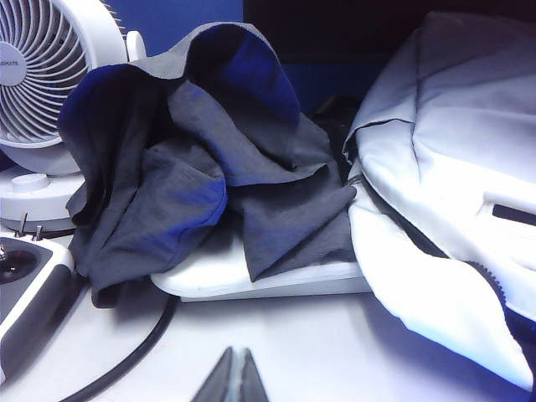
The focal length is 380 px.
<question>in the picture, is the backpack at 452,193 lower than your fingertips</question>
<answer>no</answer>
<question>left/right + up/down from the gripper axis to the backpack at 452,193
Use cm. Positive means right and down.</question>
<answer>16.4, 7.8</answer>
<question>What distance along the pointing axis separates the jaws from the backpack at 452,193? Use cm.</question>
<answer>23.7</answer>
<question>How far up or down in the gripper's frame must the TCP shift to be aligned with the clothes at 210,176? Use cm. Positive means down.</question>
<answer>5.0</answer>
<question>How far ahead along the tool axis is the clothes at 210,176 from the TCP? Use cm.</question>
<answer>21.0</answer>
